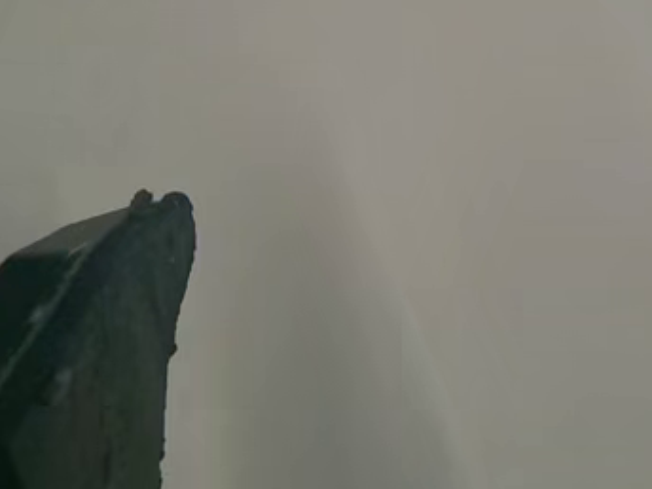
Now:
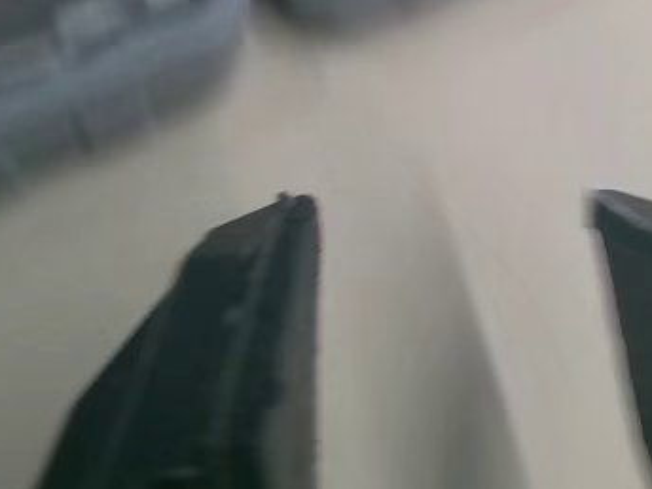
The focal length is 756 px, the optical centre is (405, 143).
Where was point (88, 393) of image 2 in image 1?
on the gripper
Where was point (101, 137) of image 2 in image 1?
out of view
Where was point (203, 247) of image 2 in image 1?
on the gripper
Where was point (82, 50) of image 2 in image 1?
out of view
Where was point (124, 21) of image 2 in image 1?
out of view
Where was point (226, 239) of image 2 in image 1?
on the gripper
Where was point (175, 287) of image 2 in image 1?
on the gripper
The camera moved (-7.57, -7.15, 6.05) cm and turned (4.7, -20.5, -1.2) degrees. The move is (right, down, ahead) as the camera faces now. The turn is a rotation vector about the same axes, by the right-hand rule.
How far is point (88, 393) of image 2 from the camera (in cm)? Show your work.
In image 1: it moves with the camera, so can't triangulate
Depth by eye ~ 6.4 cm
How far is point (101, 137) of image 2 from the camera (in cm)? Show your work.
In image 1: out of view, so can't triangulate
Depth by eye ~ 13.7 cm
